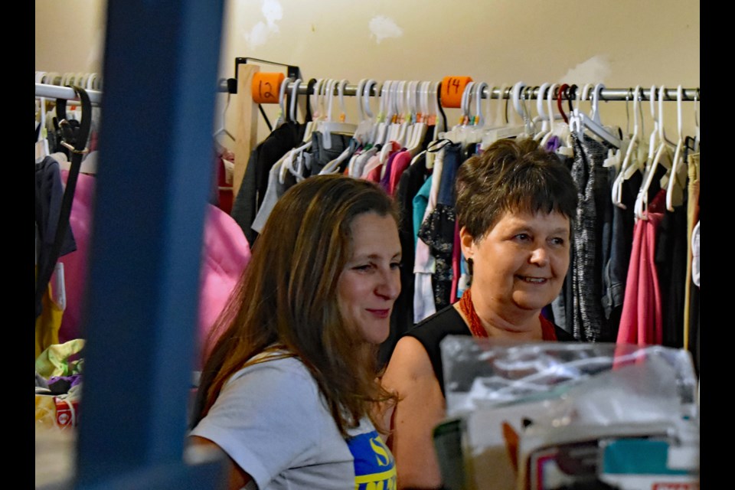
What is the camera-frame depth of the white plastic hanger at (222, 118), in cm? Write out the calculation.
Opposite edges: (220, 92), (222, 139)
Actual span across the view ≈ 19.6 cm
Span in the image = sqrt((222 - 220)^2 + (139 - 92)^2) = 47 px
Focal length ≈ 1740 px
Distance = focal length * actual span / span in the image = 1740 * 19.6 / 47 = 725.6 cm
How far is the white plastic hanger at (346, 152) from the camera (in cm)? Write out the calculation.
Opposite edges: (345, 81), (333, 173)
Actual span across the view ≈ 31.0 cm
Span in the image = sqrt((345 - 333)^2 + (173 - 81)^2) = 93 px
Distance = focal length * actual span / span in the image = 1740 * 31.0 / 93 = 580.0 cm
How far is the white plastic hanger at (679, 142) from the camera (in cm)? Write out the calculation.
Opposite edges: (682, 88), (670, 211)
Actual span across the view ≈ 35.5 cm
Span in the image = sqrt((682 - 670)^2 + (211 - 88)^2) = 124 px
Distance = focal length * actual span / span in the image = 1740 * 35.5 / 124 = 498.1 cm
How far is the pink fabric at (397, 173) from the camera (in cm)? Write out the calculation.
Opposite edges: (409, 150), (389, 191)
Actual span across the view ≈ 14.0 cm
Span in the image = sqrt((409 - 389)^2 + (191 - 150)^2) = 46 px
Distance = focal length * actual span / span in the image = 1740 * 14.0 / 46 = 529.6 cm
